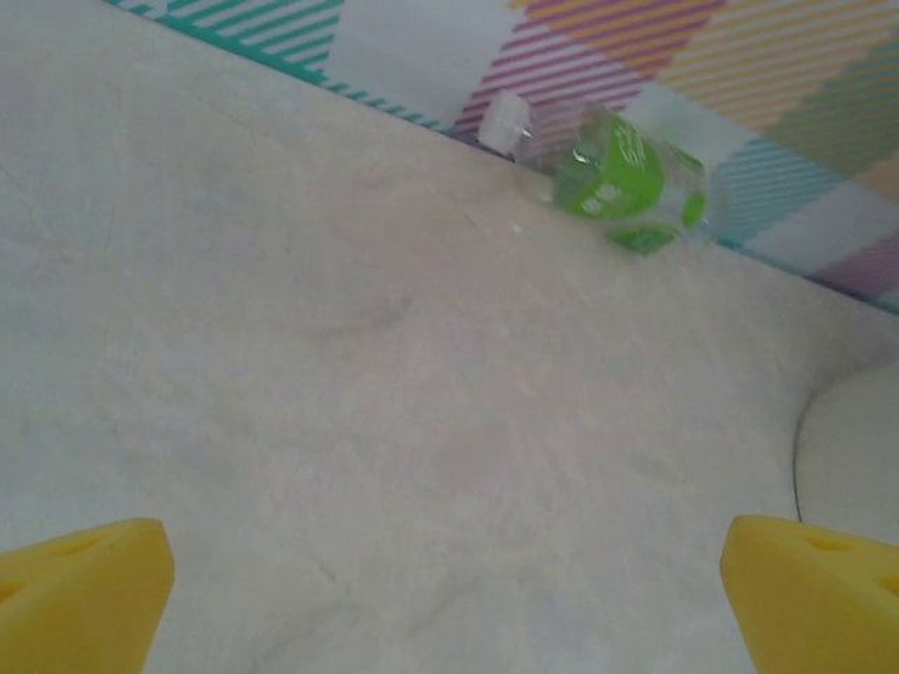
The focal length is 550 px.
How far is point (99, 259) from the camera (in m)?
0.23
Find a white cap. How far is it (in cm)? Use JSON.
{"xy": [503, 125], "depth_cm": 31.3}
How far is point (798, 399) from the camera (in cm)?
39.5
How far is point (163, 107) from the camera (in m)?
0.27
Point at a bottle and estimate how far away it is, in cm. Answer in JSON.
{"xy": [651, 193], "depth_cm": 32.0}
